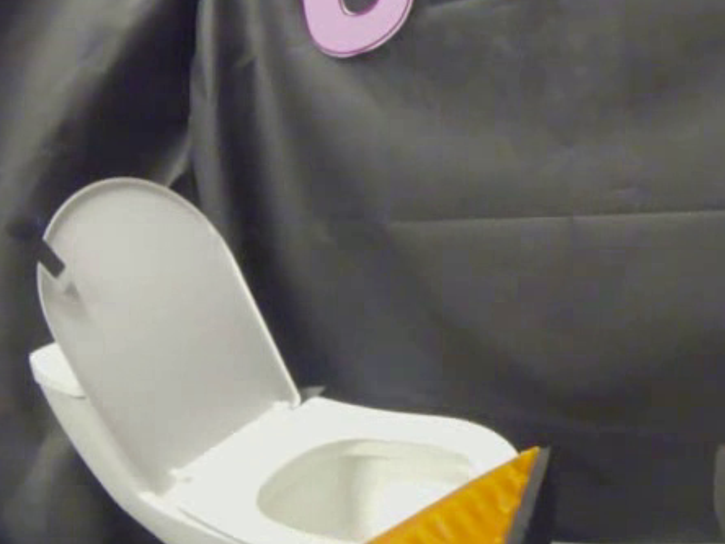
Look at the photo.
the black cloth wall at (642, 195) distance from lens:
58 centimeters
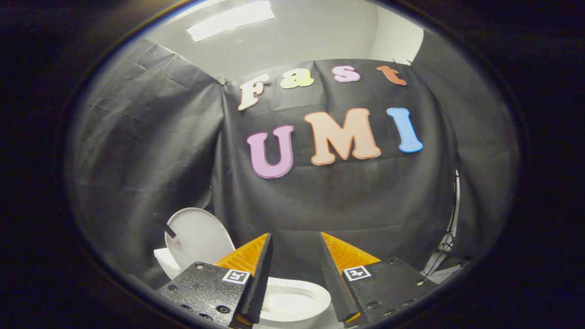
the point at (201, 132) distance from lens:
76 centimeters
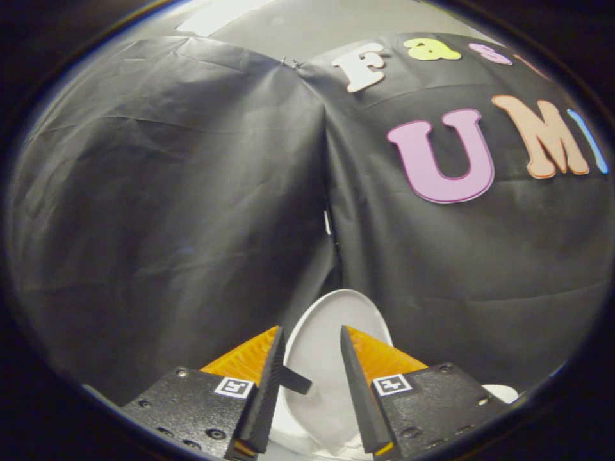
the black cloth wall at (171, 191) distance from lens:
29 centimeters
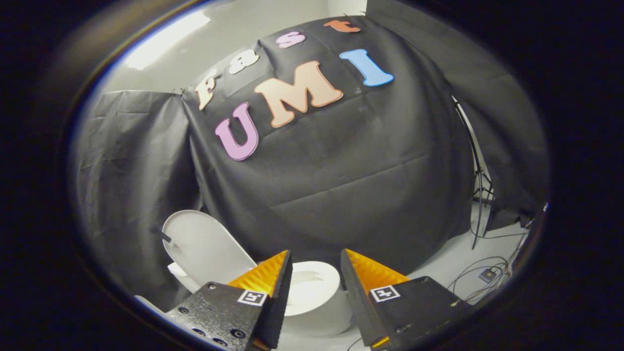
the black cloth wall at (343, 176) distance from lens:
62 centimeters
